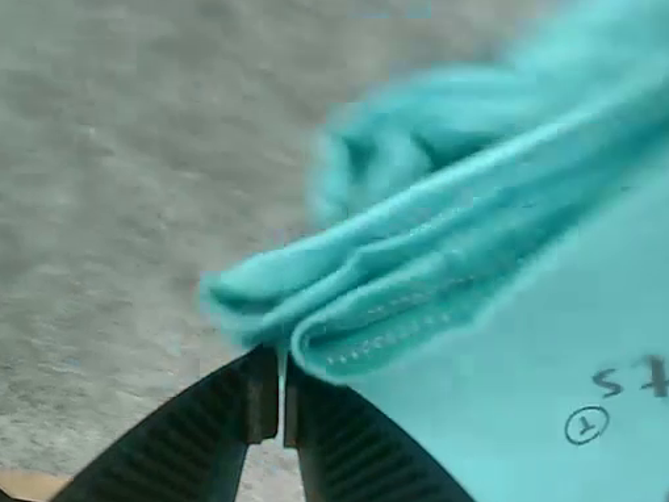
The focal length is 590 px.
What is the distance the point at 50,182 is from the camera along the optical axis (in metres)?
0.14

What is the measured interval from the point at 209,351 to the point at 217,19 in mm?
95

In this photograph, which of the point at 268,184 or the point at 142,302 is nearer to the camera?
the point at 268,184

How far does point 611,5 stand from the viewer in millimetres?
114

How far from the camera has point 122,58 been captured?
12.5 centimetres

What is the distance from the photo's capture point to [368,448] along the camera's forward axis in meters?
0.10

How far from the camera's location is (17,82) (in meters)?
0.13

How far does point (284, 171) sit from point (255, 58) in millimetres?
26

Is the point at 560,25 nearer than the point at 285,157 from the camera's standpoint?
Yes

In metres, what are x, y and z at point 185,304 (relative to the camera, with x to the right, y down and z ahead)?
(-0.042, 0.015, 0.165)

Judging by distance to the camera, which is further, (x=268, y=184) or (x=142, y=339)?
(x=142, y=339)

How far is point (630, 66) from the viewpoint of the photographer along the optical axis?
0.12 metres

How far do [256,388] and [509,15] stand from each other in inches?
3.43

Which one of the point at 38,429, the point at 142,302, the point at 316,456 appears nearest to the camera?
the point at 316,456

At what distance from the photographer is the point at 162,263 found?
15.6 cm

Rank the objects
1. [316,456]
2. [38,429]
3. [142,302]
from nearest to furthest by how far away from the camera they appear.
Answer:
[316,456] → [142,302] → [38,429]

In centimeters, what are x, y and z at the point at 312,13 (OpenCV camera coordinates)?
(-0.4, -4.6, 11.8)

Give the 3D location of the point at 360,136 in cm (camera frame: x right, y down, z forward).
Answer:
(0.6, -2.4, 12.7)

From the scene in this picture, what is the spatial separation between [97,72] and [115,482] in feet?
0.28

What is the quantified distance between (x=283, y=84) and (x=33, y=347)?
116mm

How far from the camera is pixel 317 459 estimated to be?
10.2 cm

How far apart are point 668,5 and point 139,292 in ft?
0.45

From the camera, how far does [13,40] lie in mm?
124
